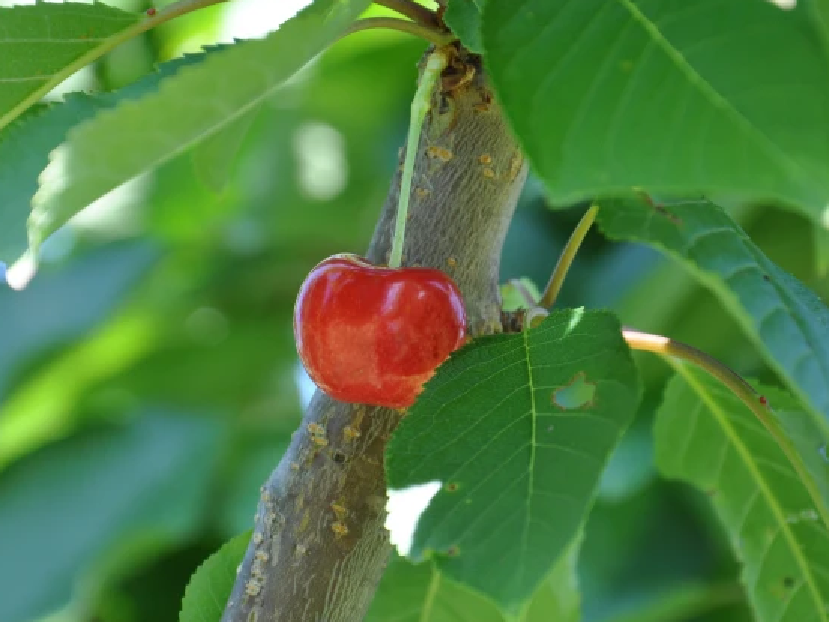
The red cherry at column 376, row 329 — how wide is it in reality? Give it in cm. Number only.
2.4
